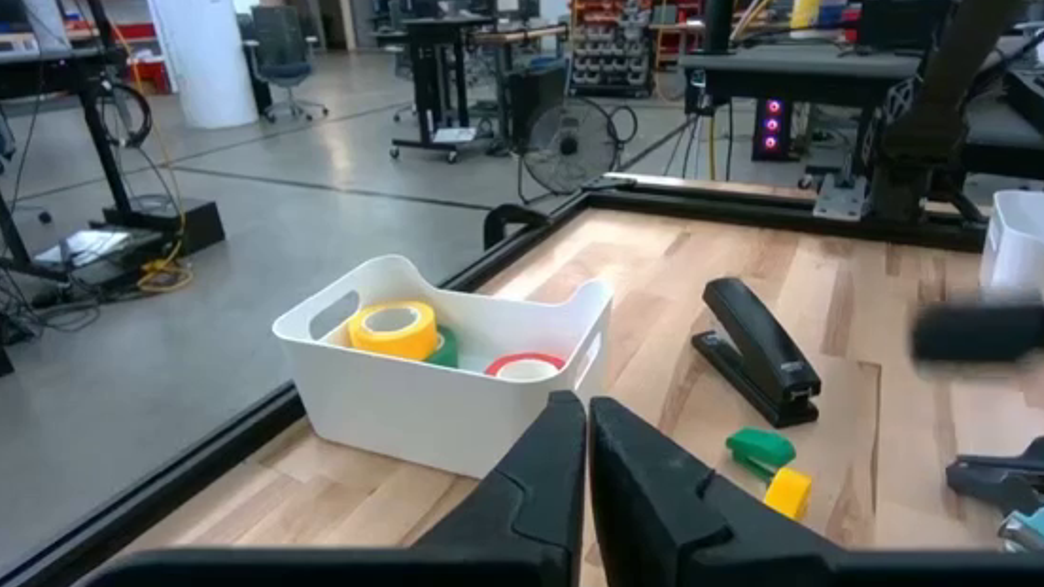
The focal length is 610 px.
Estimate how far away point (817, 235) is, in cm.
70.3
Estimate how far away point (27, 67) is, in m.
2.465
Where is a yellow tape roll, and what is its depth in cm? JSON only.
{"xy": [392, 328], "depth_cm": 44.7}
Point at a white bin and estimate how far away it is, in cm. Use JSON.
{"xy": [437, 415], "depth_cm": 35.0}
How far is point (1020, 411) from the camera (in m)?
0.405
